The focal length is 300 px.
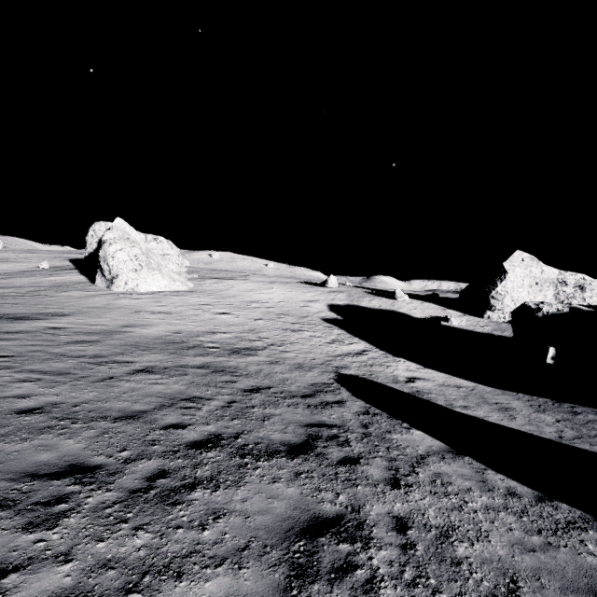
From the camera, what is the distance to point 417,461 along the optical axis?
7.24m

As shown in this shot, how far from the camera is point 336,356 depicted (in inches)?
712

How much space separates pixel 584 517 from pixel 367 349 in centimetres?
1541

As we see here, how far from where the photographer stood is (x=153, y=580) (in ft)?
10.7

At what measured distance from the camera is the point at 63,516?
157 inches

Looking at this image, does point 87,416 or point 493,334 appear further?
point 493,334

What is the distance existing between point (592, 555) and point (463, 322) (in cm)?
2862

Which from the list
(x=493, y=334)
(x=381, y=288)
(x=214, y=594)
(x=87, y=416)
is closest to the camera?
(x=214, y=594)

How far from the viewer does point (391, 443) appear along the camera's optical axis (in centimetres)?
804

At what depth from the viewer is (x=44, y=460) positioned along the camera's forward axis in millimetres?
5070

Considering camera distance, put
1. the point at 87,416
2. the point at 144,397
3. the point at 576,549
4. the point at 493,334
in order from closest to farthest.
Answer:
the point at 576,549 < the point at 87,416 < the point at 144,397 < the point at 493,334

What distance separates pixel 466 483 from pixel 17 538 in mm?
7695

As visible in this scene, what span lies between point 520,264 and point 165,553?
37.0m

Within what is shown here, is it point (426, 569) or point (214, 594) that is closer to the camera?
point (214, 594)

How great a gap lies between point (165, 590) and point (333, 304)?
100 feet

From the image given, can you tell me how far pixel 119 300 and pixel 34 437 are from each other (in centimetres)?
2127

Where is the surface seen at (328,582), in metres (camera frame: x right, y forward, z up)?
(0.36, 3.57, -3.40)

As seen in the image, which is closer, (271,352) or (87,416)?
(87,416)

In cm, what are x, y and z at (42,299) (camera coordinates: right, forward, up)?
(-1915, 2233, -10)

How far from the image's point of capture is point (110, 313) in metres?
19.8

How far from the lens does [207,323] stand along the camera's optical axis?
68.9 ft

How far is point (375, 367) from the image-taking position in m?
17.2

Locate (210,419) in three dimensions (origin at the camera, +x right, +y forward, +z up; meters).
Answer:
(-2.31, 7.82, -3.16)
